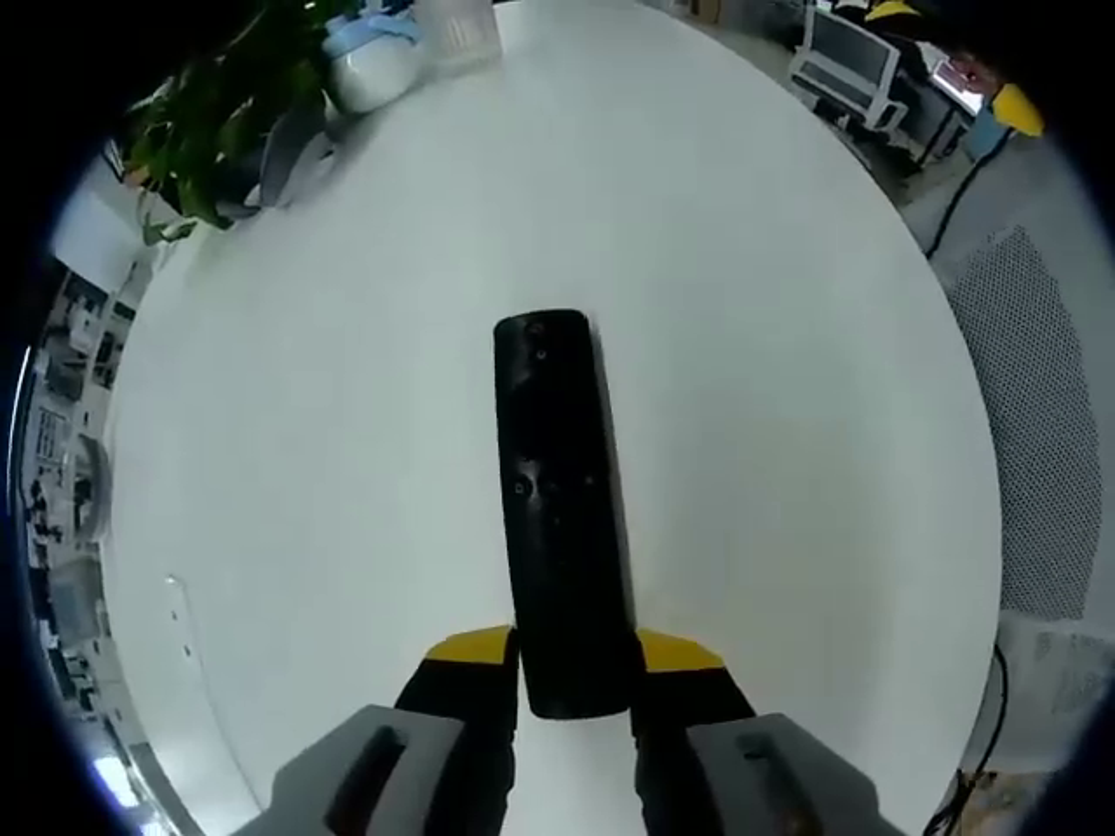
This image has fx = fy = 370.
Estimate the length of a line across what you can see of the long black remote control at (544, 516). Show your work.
Actual size ≈ 3.5 cm
Edge pixels: (505, 522), (614, 507)
Size in the image = √((614 − 505)² + (522 − 507)²) = 110 px
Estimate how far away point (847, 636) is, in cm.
11.1
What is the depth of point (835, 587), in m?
0.117
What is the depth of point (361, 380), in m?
0.155
